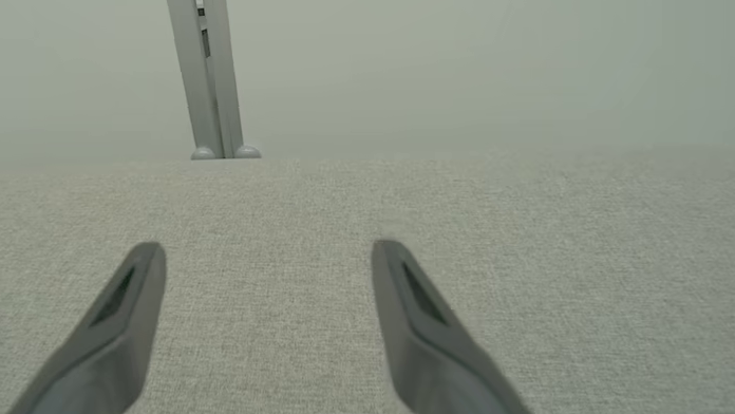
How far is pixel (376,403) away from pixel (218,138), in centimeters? 61.0 centimeters
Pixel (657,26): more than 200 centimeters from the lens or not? no
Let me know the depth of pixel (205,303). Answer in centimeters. 27.9 centimeters
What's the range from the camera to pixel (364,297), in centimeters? 29.2 centimeters
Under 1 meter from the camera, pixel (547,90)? yes
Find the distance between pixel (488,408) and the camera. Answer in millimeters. 75 millimeters
